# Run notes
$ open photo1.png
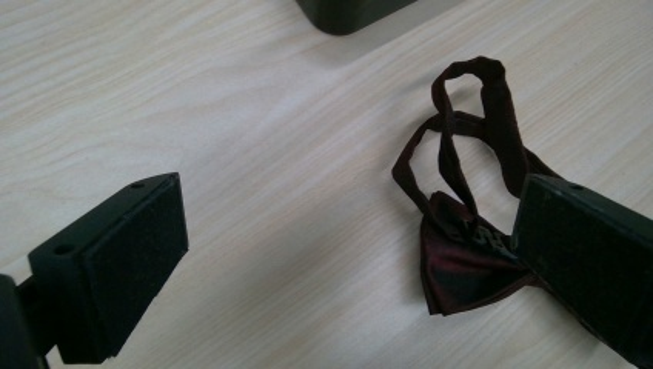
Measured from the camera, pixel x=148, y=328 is 0.142 m away.
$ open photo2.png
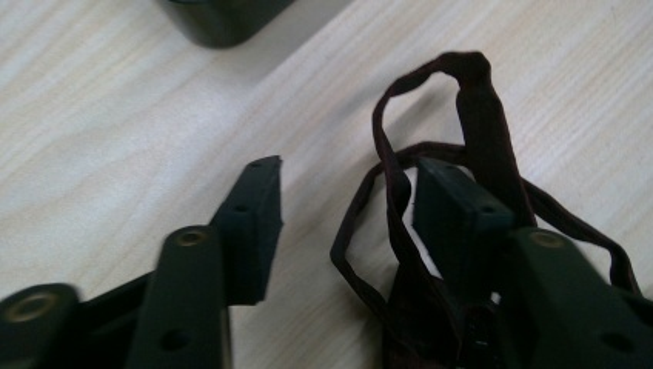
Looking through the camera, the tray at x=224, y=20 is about 0.106 m away.
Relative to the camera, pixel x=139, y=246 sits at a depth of 0.116 m.
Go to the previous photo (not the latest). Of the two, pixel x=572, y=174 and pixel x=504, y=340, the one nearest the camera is pixel x=504, y=340.
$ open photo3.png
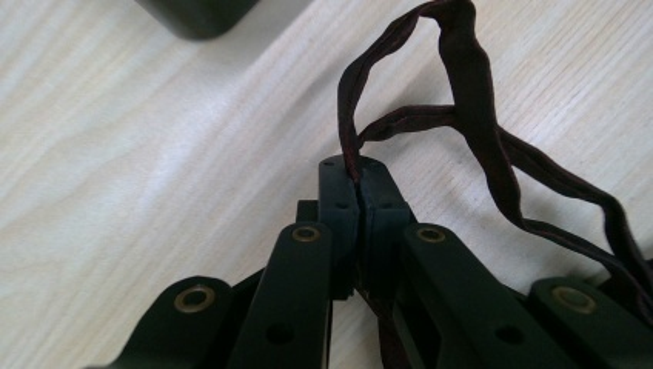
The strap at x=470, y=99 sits 0.093 m from the camera.
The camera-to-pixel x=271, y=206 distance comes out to 0.122 m.
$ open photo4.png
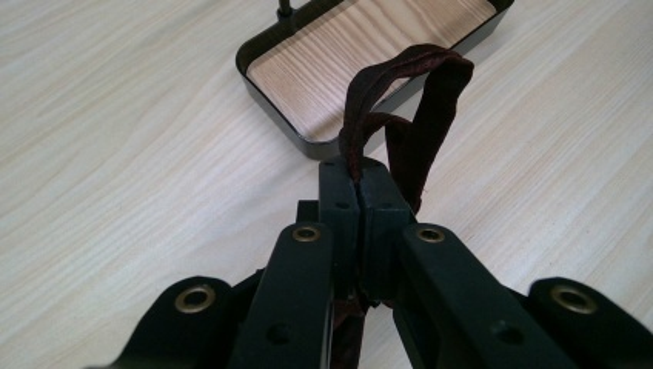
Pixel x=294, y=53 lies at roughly 0.255 m from the camera.
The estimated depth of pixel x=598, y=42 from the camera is 0.268 m.
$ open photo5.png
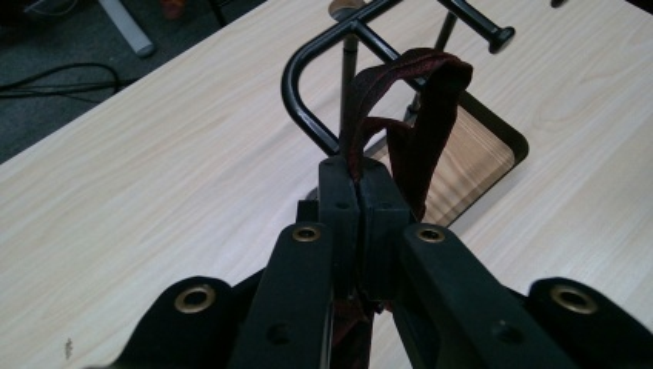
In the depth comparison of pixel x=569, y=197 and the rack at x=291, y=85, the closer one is the rack at x=291, y=85.
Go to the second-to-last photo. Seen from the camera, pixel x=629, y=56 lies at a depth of 0.264 m.
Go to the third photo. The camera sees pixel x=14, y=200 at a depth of 0.124 m.
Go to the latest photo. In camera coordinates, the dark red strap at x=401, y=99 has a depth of 0.364 m.
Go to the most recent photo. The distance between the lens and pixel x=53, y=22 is 1.323 m.
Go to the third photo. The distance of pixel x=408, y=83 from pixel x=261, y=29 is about 0.058 m.
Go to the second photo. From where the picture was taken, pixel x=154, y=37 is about 0.120 m away.
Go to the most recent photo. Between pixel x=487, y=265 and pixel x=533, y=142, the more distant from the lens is pixel x=533, y=142.
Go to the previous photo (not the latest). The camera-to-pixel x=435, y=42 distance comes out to 0.259 m.
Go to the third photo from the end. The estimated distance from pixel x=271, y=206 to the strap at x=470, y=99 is 0.074 m.
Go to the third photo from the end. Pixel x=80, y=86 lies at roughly 0.124 m from the camera.
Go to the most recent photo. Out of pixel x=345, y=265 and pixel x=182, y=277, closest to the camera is pixel x=345, y=265.
